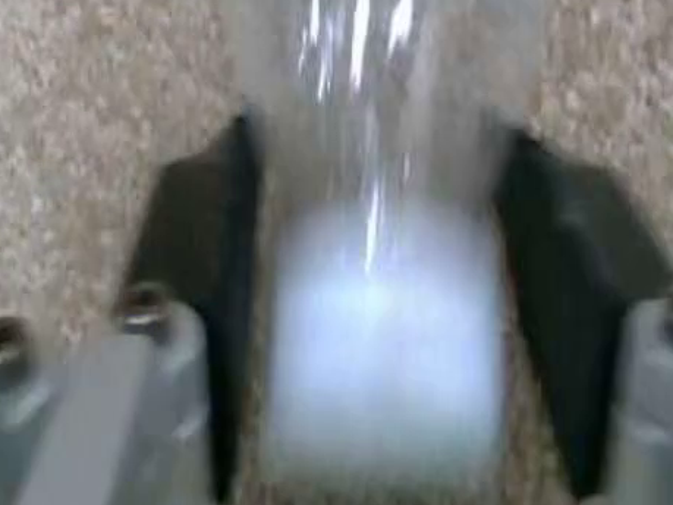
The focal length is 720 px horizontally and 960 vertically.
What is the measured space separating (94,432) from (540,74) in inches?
4.11

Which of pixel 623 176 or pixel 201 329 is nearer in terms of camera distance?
pixel 201 329

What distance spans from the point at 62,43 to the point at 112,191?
0.098ft

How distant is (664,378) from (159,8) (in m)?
0.112

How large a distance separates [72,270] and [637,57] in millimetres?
114

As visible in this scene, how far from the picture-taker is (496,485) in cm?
12.8

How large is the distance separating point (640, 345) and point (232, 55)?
0.091 metres

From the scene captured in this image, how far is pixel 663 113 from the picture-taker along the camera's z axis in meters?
0.138

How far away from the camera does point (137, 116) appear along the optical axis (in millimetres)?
144

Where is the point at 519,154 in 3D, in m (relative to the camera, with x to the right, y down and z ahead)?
(0.030, -0.012, 0.117)

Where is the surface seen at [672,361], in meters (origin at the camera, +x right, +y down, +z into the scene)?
(0.038, 0.009, 0.083)

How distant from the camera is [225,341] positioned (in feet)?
0.289

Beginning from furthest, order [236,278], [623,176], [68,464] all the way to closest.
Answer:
[623,176], [236,278], [68,464]

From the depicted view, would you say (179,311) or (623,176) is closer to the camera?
(179,311)

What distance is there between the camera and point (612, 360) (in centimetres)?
9.0

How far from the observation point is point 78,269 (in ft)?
0.446

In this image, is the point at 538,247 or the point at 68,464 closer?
the point at 68,464

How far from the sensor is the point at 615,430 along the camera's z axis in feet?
0.300

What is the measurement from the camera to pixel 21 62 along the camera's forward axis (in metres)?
0.148

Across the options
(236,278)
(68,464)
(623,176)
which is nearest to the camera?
(68,464)

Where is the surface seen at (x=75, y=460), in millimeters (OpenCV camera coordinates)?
(-24, 14, 67)

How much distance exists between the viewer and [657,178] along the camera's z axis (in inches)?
5.29
